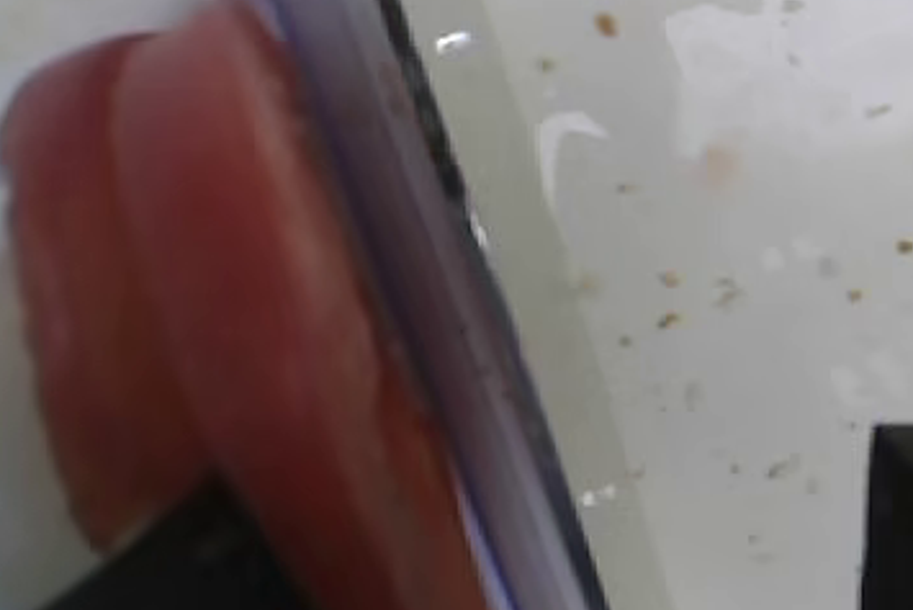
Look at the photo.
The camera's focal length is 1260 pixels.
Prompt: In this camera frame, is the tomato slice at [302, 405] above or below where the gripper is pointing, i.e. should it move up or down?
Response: Up from the camera's view.

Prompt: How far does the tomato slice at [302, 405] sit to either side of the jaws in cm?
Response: I'd say 2.5 cm to the left.

